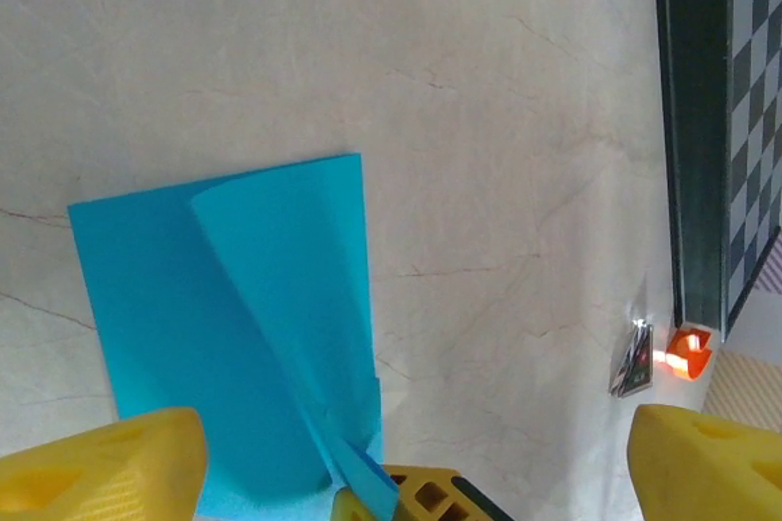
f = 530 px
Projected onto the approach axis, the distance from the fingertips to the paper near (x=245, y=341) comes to 76 millimetres.
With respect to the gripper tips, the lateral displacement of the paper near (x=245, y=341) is 56 millimetres to the left.
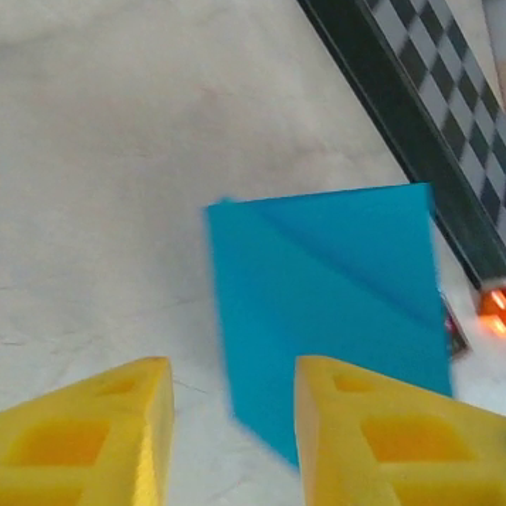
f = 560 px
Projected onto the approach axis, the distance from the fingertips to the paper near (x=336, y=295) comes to 108 millimetres.
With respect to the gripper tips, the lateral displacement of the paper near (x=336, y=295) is 42 millimetres to the right.
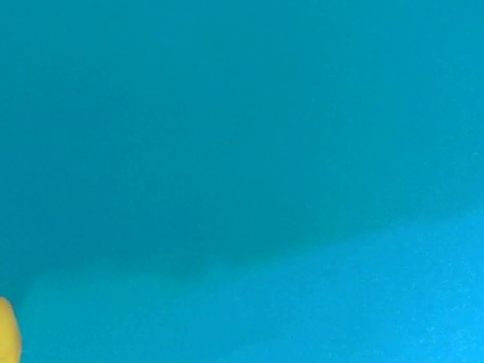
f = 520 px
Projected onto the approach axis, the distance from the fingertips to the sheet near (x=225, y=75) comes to 50 millimetres.
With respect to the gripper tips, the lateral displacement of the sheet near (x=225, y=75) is 11 millimetres to the left.
